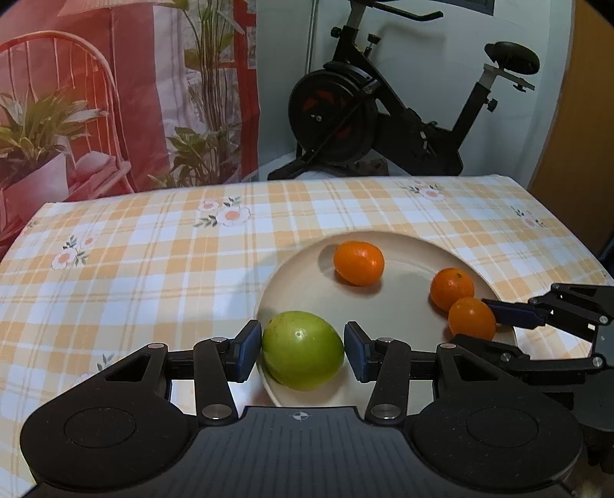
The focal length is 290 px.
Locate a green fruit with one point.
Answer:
[302, 349]

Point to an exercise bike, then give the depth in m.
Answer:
[388,115], 1.027 m

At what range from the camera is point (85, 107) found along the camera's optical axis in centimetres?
35.9

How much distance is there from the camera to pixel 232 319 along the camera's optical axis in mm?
211

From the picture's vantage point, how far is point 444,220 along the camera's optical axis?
316 mm

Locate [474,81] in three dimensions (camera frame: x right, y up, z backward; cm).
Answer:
(75.4, 77.4, -89.9)

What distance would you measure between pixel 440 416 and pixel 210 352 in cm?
7.6

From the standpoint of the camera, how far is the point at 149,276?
0.238 metres

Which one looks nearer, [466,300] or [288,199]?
[466,300]

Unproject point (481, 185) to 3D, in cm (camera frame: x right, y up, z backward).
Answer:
(30.6, 12.5, -40.5)

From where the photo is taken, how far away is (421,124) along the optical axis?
0.809 metres

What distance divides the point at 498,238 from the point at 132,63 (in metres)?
0.702

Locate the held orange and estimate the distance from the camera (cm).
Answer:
[472,318], 17.5 cm

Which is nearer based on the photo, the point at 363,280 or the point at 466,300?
the point at 466,300

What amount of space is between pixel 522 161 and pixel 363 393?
4.451 ft

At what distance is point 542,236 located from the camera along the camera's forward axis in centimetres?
30.9

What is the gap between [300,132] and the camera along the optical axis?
1.319 metres

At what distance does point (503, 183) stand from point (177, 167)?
0.738 meters

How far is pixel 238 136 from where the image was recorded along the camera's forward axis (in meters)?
0.815

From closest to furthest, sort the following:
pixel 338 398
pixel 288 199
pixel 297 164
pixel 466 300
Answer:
pixel 338 398 → pixel 466 300 → pixel 288 199 → pixel 297 164

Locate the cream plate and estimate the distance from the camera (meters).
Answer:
(303,276), 0.225 meters
